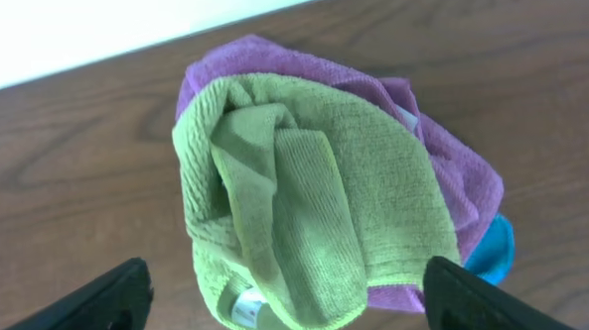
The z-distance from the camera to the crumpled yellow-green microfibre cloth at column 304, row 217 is 17.5 cm.
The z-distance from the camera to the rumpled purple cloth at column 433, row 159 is 20.7 cm.
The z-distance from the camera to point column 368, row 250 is 18.8 cm.
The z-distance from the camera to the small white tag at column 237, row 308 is 18.7 cm.
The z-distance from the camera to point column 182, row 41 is 31.8 cm.
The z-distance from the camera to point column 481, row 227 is 19.8 cm.
